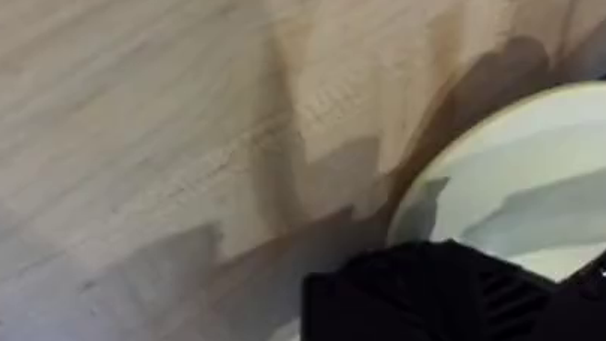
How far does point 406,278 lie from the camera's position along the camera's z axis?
169 millimetres

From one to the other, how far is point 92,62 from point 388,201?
0.352 ft

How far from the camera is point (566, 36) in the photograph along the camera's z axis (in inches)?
9.05

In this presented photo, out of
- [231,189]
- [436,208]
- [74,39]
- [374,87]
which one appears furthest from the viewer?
[436,208]

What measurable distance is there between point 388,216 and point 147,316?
0.276 feet

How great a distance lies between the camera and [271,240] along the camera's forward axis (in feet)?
0.498

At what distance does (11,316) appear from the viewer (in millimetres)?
103

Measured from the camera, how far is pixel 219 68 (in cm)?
11.3

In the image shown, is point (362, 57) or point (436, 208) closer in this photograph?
point (362, 57)

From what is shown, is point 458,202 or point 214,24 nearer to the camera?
point 214,24

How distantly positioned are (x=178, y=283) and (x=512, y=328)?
9.0 centimetres

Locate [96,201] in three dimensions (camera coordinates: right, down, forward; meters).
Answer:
(-0.041, 0.006, 0.106)

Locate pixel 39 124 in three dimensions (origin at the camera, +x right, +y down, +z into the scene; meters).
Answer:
(-0.044, -0.008, 0.092)

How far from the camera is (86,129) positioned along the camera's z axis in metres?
0.098

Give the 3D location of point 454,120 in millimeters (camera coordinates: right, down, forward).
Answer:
(51, -17, 189)

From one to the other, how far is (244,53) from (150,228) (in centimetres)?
4.3

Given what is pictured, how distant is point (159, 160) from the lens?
11.3 centimetres

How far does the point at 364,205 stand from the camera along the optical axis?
0.582 feet

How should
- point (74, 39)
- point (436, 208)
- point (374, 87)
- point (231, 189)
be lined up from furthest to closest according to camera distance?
point (436, 208), point (374, 87), point (231, 189), point (74, 39)

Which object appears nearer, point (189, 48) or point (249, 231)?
point (189, 48)

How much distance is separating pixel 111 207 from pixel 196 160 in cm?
2.1

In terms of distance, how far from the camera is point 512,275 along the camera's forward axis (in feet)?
0.557

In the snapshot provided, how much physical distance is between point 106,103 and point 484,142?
0.126m
